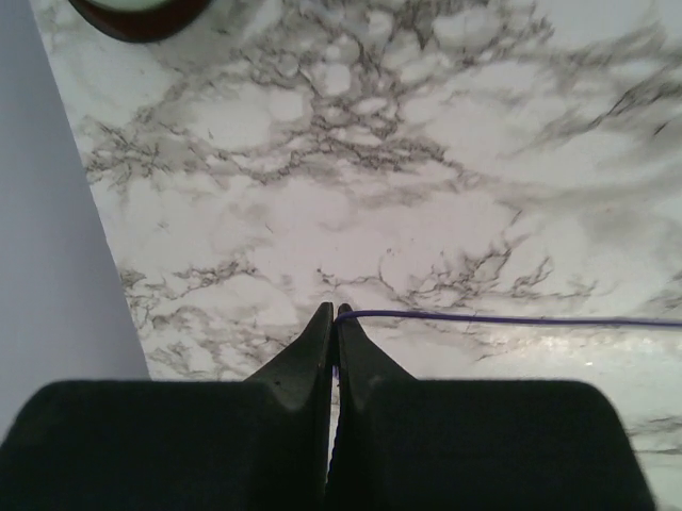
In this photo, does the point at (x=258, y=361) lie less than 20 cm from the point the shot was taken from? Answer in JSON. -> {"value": false}
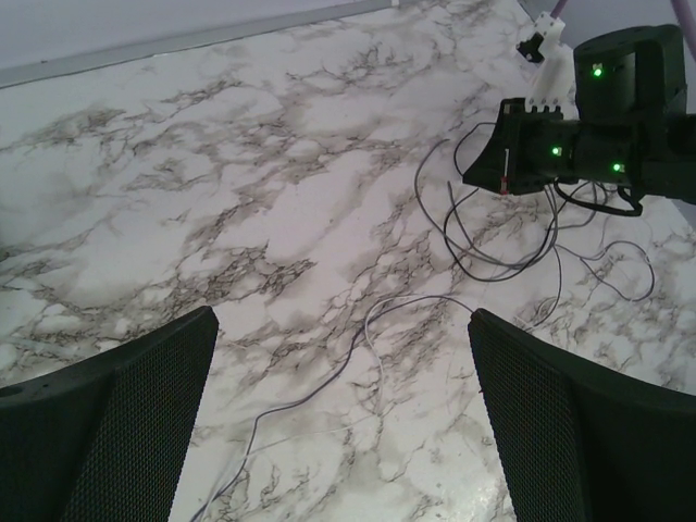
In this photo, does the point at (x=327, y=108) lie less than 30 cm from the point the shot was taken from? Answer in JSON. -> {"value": false}
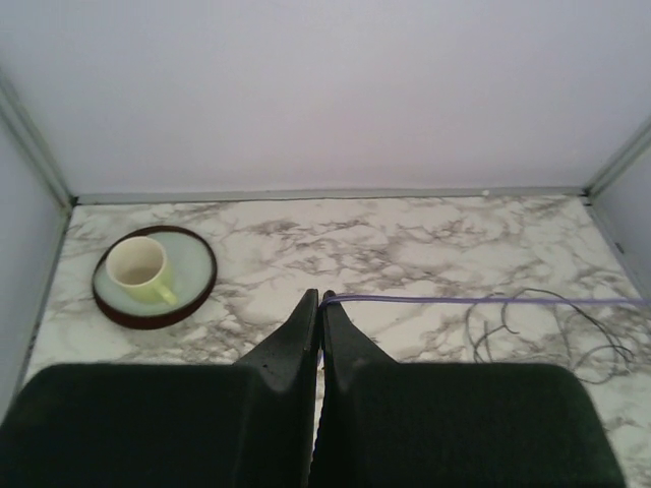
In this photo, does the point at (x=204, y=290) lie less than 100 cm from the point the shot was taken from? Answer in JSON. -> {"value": true}
